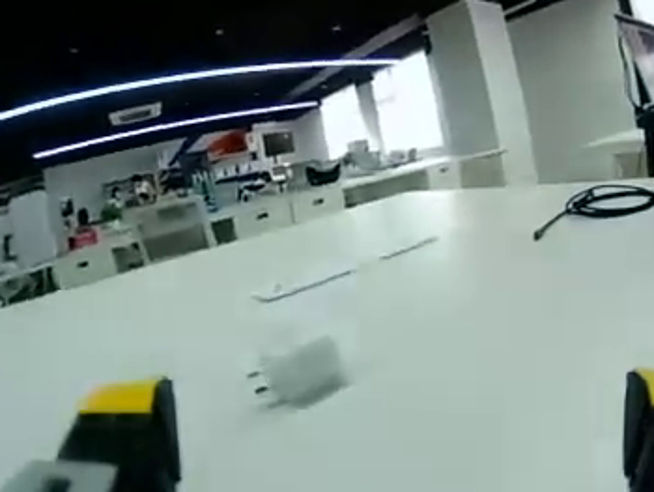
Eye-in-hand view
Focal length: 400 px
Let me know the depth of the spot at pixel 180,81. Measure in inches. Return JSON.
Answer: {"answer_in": 195.6}
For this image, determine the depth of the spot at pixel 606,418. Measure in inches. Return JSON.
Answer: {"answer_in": 5.8}
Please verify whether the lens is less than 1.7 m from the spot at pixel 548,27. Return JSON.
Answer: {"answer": false}
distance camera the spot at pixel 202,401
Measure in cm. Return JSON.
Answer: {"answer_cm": 27.9}
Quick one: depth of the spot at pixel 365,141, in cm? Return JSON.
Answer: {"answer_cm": 571.5}
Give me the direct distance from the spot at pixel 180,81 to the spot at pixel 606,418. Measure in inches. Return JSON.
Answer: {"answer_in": 229.2}
